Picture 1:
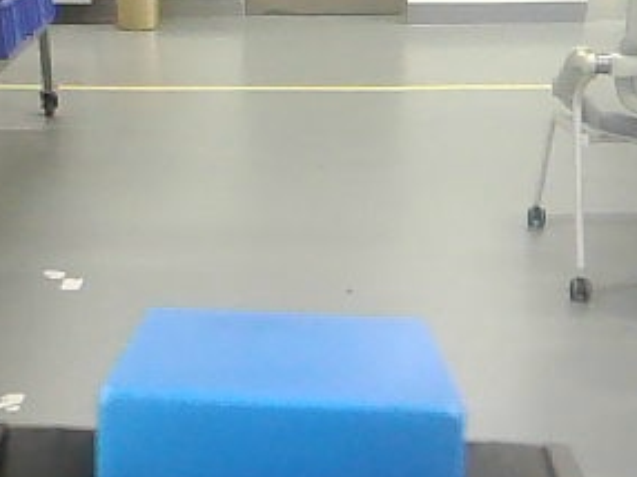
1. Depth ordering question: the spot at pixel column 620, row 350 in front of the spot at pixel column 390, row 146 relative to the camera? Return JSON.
{"estimate": true}
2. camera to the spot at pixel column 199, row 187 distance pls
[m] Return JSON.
{"estimate_m": 3.29}
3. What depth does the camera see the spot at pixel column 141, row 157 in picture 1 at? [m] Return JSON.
{"estimate_m": 3.57}
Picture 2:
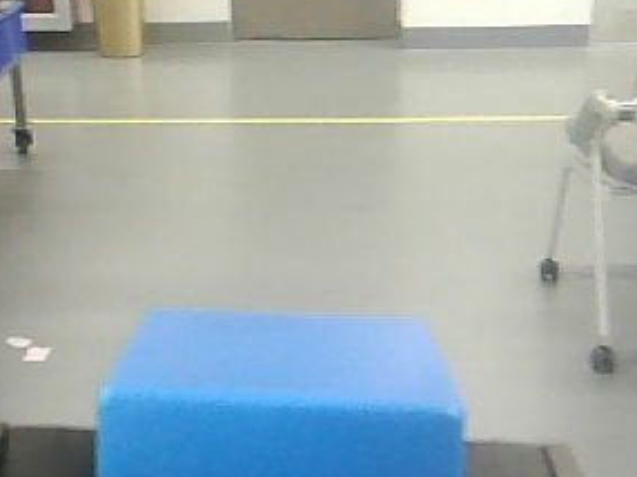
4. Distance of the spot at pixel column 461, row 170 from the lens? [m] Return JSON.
{"estimate_m": 3.55}
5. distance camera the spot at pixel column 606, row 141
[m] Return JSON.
{"estimate_m": 2.37}
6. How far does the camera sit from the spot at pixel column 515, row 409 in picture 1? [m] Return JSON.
{"estimate_m": 2.12}
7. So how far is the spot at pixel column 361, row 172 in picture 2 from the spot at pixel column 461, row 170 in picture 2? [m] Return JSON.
{"estimate_m": 0.32}
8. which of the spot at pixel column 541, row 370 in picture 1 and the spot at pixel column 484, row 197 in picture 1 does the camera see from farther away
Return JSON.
{"estimate": "spot at pixel column 484, row 197 in picture 1"}
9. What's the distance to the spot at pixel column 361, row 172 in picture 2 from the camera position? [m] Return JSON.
{"estimate_m": 3.54}
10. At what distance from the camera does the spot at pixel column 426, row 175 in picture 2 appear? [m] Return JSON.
{"estimate_m": 3.51}
